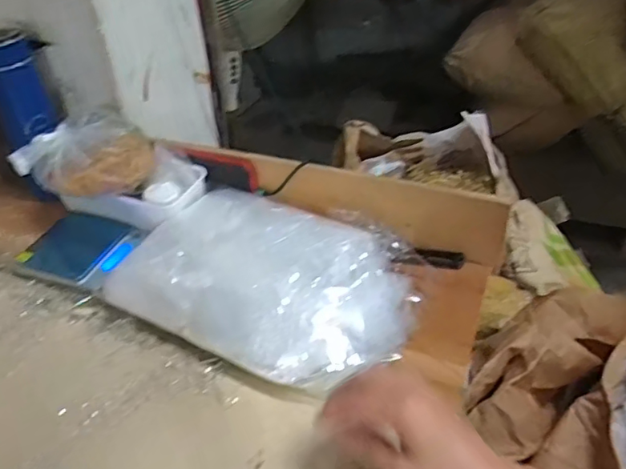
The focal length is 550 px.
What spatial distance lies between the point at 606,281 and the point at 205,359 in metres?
1.640

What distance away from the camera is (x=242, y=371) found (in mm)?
509

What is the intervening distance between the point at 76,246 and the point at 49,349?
17.6 centimetres

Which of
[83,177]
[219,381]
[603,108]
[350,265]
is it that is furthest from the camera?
[603,108]

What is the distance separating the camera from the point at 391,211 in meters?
0.630

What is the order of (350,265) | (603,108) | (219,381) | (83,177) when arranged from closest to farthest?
(219,381)
(350,265)
(83,177)
(603,108)

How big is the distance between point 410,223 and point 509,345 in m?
0.164

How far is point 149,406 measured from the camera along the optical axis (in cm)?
48.1

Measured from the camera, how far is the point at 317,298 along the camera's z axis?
513mm

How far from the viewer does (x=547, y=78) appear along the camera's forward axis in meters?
1.677

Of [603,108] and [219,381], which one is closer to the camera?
[219,381]

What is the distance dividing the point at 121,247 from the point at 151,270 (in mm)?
106

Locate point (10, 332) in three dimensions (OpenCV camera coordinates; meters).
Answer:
(-0.320, 0.104, 0.562)

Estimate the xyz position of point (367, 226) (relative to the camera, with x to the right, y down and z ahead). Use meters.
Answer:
(0.059, -0.009, 0.606)

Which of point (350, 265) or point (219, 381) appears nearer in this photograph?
point (219, 381)

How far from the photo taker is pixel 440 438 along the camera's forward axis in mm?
347

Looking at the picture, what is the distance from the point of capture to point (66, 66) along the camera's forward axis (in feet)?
2.257

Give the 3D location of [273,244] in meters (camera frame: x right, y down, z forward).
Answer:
(-0.041, 0.010, 0.565)

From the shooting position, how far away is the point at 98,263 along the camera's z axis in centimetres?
61.9

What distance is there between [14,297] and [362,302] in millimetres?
390

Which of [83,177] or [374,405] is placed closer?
[374,405]

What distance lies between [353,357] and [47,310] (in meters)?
0.339

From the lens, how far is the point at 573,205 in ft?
6.871
